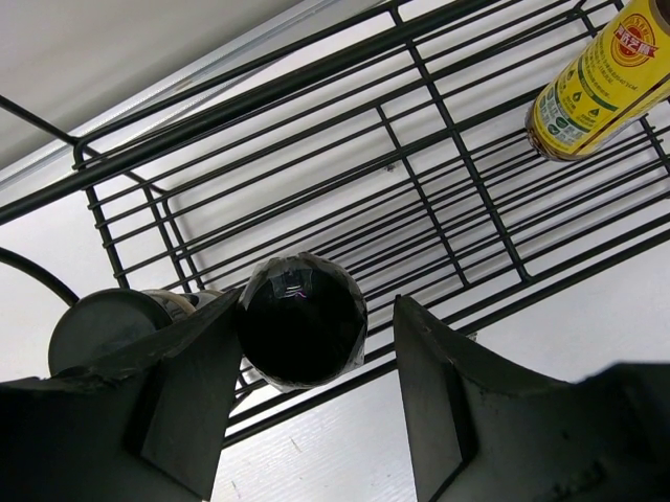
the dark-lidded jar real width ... 4.0 cm
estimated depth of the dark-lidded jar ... 12.1 cm
